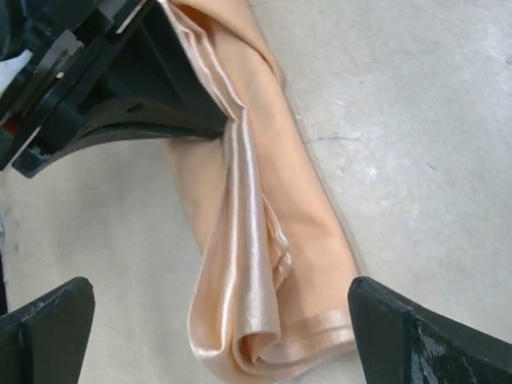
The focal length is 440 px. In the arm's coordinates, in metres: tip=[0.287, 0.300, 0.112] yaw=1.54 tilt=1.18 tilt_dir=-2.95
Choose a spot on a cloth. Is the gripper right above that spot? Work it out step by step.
Cloth: at (269, 324)
Where the gripper would land: (277, 297)
Gap right in the image: about -0.002 m
Gap up in the image: about -0.012 m
Image right, in the arm's axes = (cos(yaw), sin(yaw)) = (cos(1.54), sin(1.54)) = (0.031, 1.000)
Image up, in the arm's axes = (-sin(yaw), cos(yaw)) = (-1.000, 0.031)
Move = gap right * image right + gap up * image up = -0.002 * (0.031, 1.000) + (-0.012) * (-1.000, 0.031) = (0.012, -0.002) m
Goal = tip + move = (0.287, 0.300) + (0.012, -0.002) = (0.299, 0.298) m
Distance to move = sqrt(0.012^2 + (-0.002)^2) = 0.012 m
Lined up (within 0.02 m)? 0.012 < 0.02, so yes
